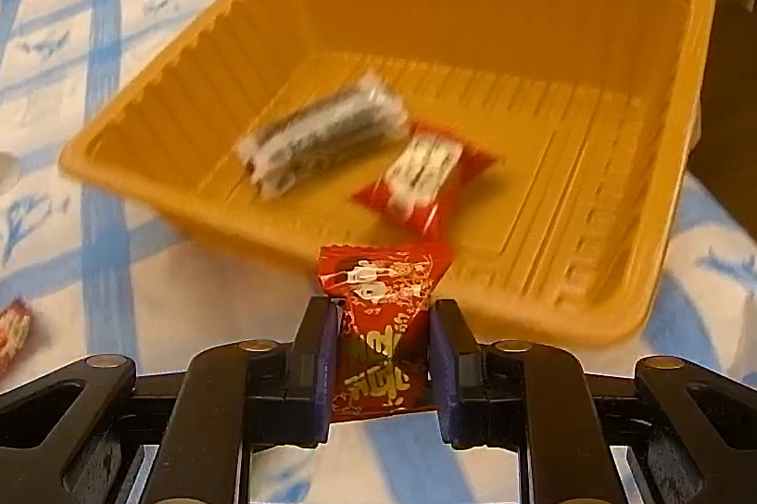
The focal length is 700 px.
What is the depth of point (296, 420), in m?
0.089
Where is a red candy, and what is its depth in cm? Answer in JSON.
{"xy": [417, 193], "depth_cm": 31.1}
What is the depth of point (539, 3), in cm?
36.5
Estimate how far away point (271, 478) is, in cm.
25.0
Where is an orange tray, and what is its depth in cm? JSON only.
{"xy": [561, 67], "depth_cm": 37.7}
